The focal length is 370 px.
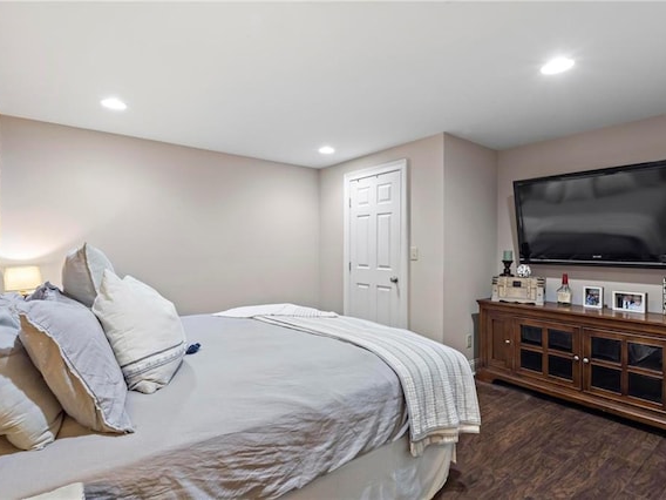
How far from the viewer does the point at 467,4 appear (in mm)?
1647

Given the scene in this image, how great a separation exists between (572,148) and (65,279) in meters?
4.09

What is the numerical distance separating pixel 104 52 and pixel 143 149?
1.69 metres

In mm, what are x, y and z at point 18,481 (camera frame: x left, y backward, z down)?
(786, -896, 578)

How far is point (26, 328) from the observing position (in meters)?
1.05

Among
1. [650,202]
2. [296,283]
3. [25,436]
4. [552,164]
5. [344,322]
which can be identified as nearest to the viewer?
[25,436]

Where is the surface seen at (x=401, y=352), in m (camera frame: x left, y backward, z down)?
(-0.34, -1.86, 0.51)

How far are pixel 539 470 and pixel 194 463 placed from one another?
2.02 m

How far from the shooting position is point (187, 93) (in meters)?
2.51

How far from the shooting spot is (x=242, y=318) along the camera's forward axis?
2.76 metres

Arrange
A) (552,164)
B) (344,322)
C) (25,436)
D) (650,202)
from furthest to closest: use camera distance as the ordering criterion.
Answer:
(552,164) > (650,202) > (344,322) > (25,436)

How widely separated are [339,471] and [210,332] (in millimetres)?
1207

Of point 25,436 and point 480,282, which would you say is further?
point 480,282

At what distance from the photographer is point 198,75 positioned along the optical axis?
226 centimetres

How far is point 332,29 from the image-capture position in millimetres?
1815

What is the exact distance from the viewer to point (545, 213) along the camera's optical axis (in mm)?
3508

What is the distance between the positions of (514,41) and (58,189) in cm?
353

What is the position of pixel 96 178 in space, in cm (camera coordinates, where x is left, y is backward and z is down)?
(215, -329, -64)

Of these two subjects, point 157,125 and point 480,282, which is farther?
point 480,282

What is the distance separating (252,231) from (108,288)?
113 inches

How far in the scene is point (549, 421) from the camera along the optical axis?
2.76m

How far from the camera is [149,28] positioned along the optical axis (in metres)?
1.77

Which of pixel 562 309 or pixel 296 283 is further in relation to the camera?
pixel 296 283
